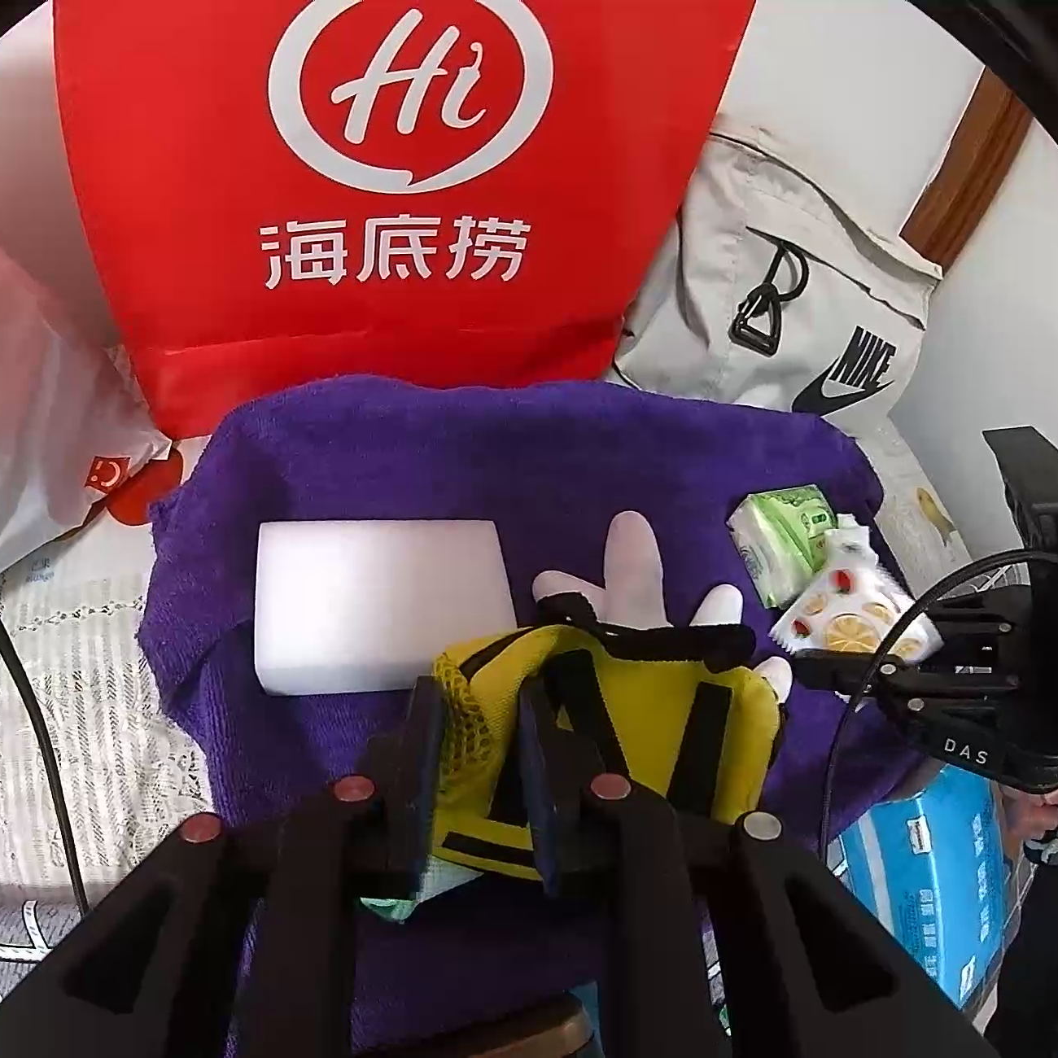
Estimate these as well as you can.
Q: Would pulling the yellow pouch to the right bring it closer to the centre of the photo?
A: no
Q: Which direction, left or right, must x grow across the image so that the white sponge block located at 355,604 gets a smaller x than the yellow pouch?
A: right
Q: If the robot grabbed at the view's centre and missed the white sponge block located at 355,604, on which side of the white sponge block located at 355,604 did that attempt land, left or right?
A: right
